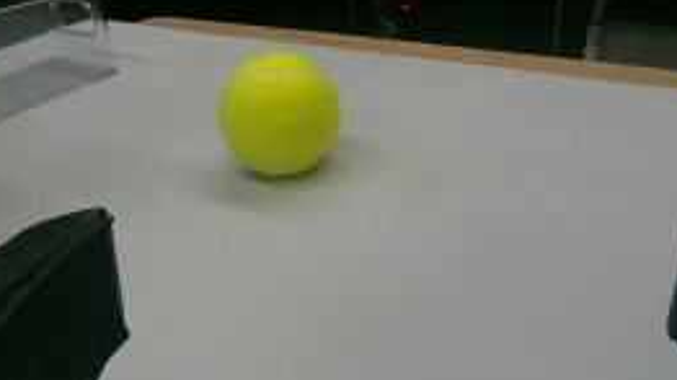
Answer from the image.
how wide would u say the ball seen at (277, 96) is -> Approximately 2.4 inches.
